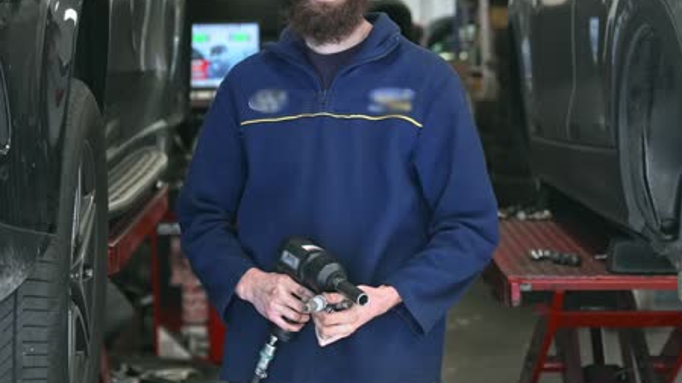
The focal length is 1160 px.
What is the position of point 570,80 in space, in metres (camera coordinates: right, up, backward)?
(0.62, 0.30, -3.12)

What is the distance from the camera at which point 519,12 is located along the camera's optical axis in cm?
388

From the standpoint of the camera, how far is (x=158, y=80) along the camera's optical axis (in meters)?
3.35

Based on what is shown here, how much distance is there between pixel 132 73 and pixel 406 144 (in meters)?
1.21

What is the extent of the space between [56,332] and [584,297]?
1.46m

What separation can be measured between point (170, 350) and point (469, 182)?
3141 millimetres

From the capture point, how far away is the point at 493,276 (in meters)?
2.89

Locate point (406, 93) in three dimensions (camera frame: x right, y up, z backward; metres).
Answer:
(0.11, 0.16, -1.90)

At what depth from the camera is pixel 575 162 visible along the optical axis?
3.10 metres

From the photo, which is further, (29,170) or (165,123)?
(165,123)

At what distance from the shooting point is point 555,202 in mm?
3771

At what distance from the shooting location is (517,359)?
5192 millimetres

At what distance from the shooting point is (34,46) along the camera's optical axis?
172 cm

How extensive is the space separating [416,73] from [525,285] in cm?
85

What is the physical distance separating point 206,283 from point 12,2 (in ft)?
1.90

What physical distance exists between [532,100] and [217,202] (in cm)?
186

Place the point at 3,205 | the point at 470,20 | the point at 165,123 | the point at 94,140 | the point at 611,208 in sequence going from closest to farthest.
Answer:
the point at 3,205, the point at 94,140, the point at 611,208, the point at 165,123, the point at 470,20

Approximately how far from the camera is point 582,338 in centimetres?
576

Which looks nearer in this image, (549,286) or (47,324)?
(47,324)

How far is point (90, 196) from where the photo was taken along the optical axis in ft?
7.51

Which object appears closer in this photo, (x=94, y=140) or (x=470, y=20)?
(x=94, y=140)

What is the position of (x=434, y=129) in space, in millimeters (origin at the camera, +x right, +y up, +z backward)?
(152, 102, -1894)

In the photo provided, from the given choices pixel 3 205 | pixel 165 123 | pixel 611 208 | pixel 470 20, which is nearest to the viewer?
pixel 3 205
